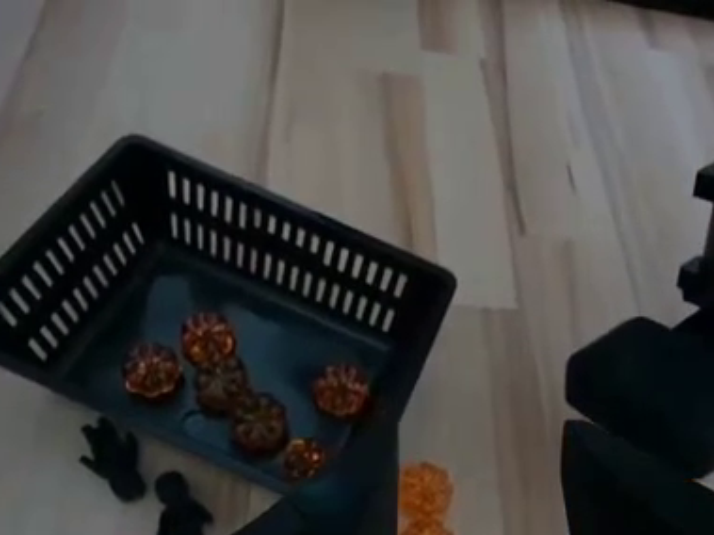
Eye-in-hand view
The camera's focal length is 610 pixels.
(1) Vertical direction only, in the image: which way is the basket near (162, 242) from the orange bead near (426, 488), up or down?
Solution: up
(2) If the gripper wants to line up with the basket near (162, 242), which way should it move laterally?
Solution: left
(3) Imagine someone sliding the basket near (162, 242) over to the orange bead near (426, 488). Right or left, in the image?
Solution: right
